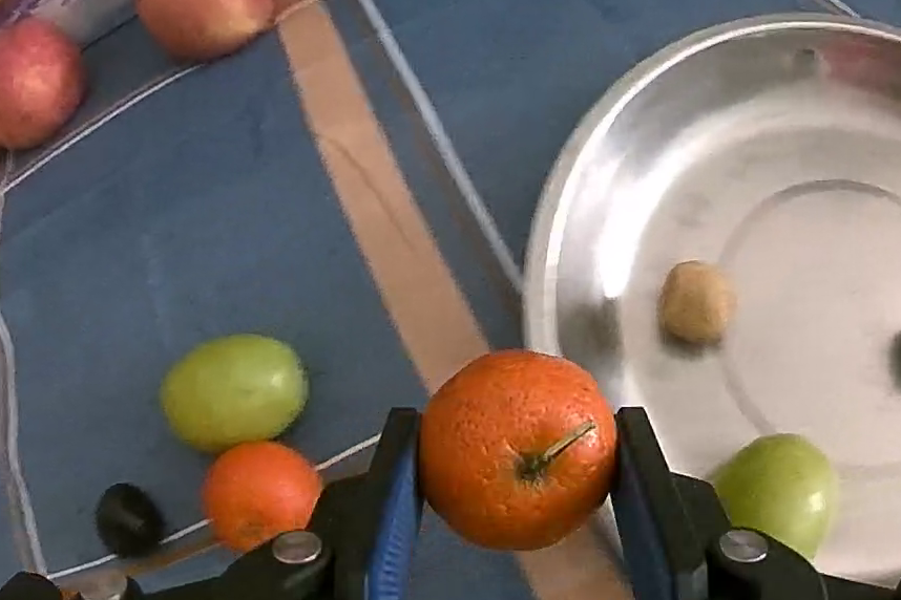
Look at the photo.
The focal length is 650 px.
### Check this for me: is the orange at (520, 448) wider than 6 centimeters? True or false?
false

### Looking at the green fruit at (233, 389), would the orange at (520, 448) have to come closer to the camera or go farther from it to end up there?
farther

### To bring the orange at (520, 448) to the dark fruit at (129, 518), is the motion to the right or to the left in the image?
left

